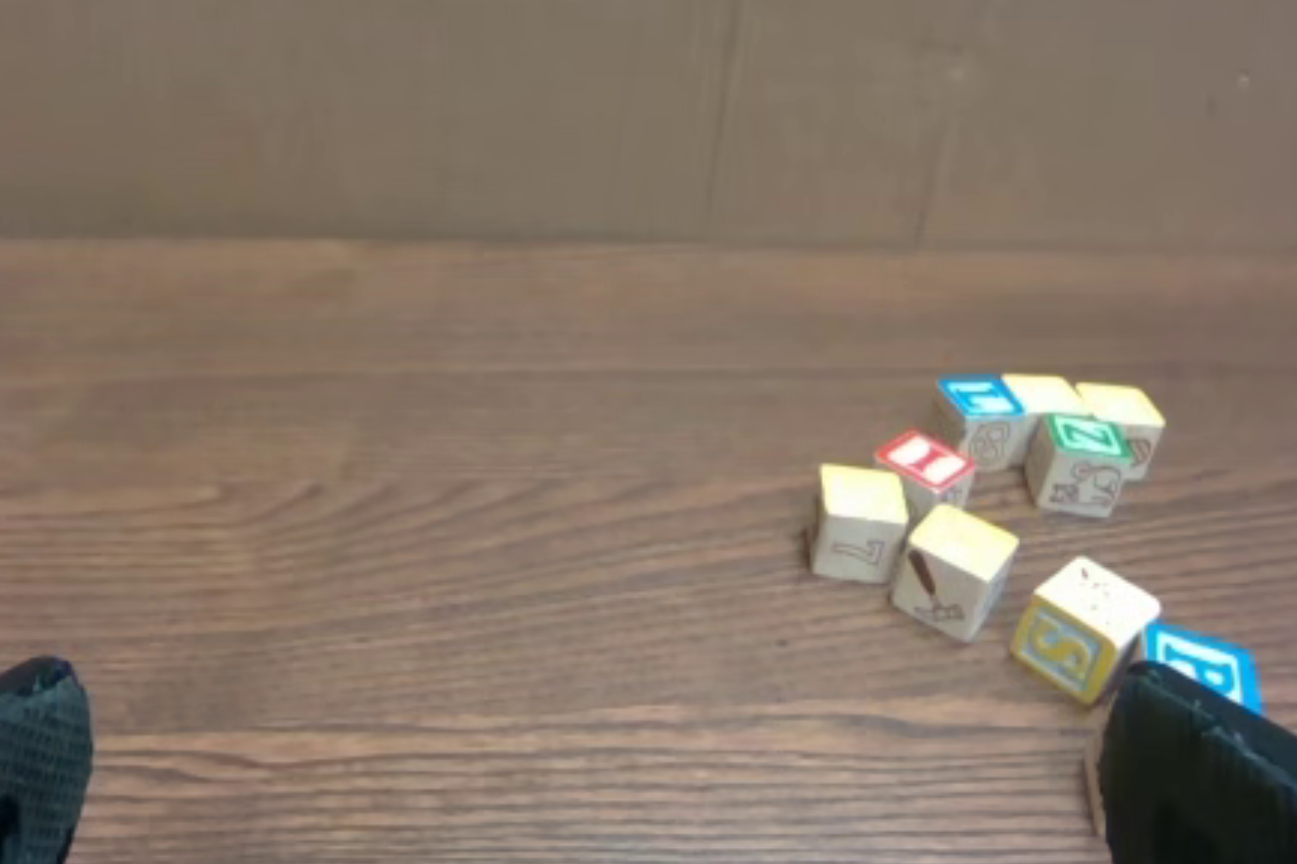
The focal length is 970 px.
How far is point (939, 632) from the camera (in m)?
0.340
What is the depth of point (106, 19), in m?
0.528
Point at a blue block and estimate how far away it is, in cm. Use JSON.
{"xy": [1208, 650], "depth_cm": 29.8}
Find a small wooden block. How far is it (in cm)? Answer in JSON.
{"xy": [954, 566], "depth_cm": 32.6}
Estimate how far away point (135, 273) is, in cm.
55.0
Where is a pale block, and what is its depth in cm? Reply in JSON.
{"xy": [862, 491], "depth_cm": 35.8}
